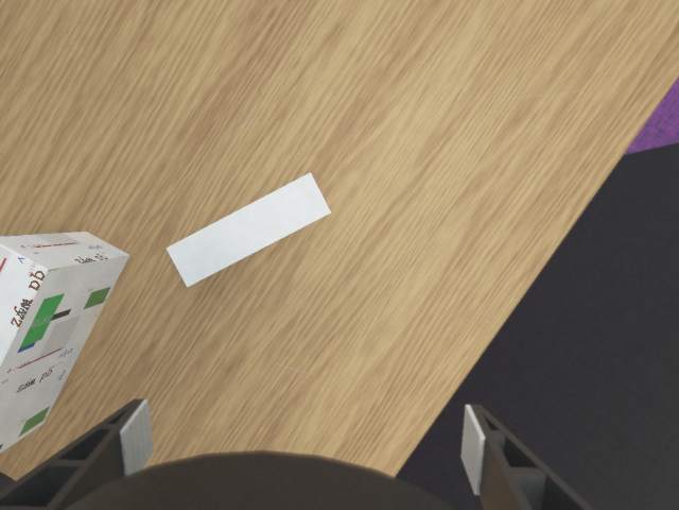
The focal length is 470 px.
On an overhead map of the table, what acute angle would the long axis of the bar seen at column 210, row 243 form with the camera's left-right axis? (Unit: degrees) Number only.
27
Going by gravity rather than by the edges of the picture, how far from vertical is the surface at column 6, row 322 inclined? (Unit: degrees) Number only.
90
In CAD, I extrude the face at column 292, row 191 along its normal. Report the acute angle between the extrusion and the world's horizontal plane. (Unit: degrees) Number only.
90
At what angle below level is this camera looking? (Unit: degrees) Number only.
85
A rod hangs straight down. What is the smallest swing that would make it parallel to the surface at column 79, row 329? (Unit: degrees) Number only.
0
